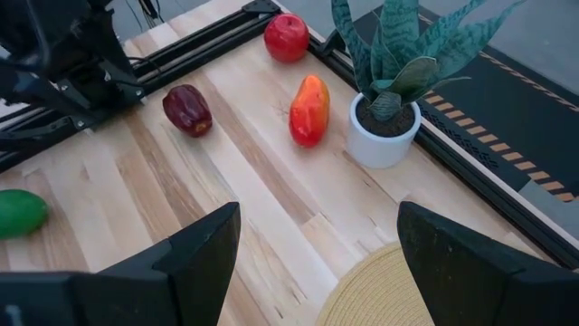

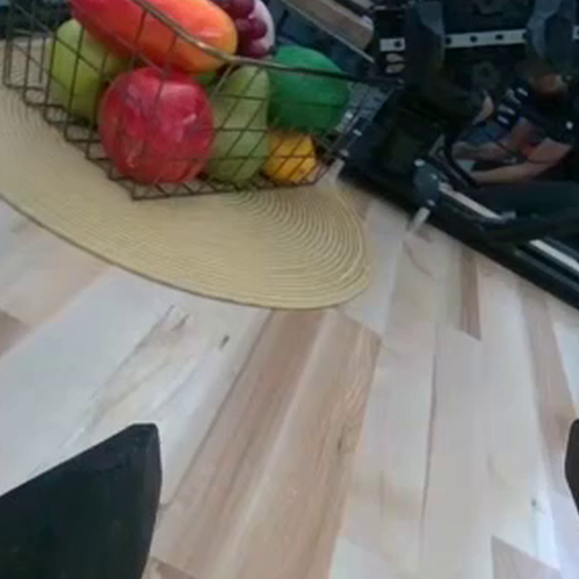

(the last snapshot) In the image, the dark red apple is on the left.
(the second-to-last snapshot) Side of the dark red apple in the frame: left.
